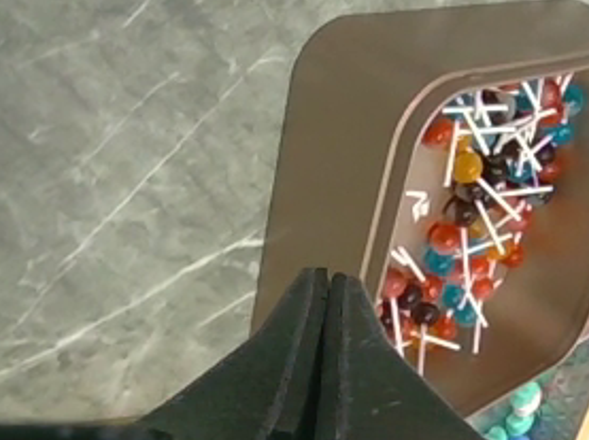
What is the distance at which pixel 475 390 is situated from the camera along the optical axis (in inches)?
16.42

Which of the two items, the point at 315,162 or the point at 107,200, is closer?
the point at 107,200

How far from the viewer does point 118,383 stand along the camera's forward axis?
1.040 feet

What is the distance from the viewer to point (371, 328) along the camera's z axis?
0.112 metres

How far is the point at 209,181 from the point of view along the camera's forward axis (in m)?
0.295

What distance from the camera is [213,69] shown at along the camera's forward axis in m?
0.270

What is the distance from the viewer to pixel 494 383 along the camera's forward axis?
0.425 m

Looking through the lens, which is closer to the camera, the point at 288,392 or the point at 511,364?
the point at 288,392

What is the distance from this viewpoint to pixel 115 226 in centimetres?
27.9

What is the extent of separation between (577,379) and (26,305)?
399 millimetres

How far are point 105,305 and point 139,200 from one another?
0.040m

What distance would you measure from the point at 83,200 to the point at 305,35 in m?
0.093

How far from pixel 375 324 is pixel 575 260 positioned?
1.125 ft

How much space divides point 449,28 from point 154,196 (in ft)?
0.405

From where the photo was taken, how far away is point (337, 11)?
291 millimetres

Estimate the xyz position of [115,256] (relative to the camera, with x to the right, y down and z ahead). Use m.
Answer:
(-0.059, 0.012, 0.285)

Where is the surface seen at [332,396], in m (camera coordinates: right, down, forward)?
(0.004, 0.019, 0.090)

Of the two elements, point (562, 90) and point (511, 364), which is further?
point (511, 364)

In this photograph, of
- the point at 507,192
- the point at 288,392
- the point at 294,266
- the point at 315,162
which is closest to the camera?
the point at 288,392

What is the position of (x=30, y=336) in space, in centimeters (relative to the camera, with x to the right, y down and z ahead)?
(-8.5, 3.8, 28.0)

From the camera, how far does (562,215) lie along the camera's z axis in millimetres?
429

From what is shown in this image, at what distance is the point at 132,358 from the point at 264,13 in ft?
0.444

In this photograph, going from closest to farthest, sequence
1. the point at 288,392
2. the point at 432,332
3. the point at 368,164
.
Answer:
the point at 288,392 → the point at 368,164 → the point at 432,332
